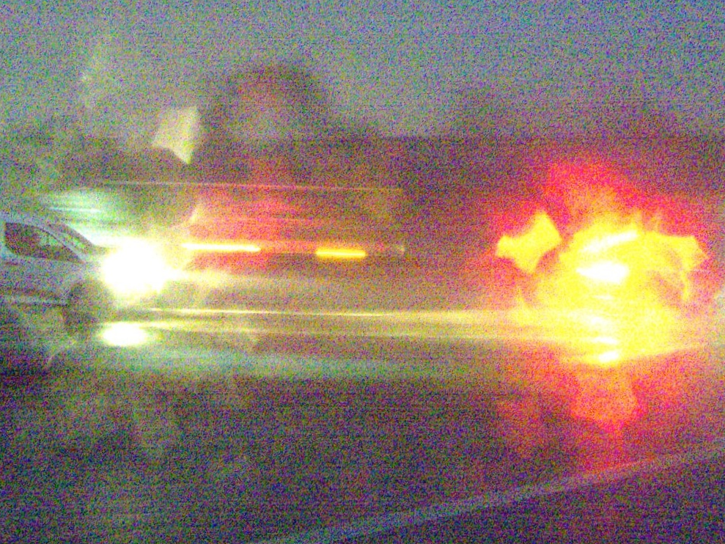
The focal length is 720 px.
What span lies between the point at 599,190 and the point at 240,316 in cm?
5032

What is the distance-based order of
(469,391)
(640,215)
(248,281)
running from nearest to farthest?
(469,391)
(248,281)
(640,215)

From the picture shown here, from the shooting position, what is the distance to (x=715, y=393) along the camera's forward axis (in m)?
7.13

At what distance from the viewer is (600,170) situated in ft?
210

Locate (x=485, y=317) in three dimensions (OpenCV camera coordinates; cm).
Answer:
(232, 83, 1393)

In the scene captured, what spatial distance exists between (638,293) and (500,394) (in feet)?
39.7

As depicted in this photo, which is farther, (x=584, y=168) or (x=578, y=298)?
(x=584, y=168)

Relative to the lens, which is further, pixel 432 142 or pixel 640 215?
pixel 432 142

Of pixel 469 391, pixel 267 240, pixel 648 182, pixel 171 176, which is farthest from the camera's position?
pixel 648 182

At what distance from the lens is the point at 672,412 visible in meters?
6.35

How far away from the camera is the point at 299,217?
118 ft

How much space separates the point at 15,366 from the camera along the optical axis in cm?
690

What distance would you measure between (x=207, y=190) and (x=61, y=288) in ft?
74.9

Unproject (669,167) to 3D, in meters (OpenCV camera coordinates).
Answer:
(26.49, -8.70, 63.87)

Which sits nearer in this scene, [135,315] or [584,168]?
[135,315]

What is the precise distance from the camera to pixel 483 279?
24.9 meters

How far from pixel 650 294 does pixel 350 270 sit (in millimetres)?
9668

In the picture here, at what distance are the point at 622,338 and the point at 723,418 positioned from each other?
4.90 metres

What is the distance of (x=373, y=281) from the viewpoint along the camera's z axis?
79.8ft

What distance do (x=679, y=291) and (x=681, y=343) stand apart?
7810 mm

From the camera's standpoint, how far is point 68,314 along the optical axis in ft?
37.9

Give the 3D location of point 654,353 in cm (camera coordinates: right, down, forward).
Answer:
(384, 103, 982)

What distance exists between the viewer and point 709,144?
209ft
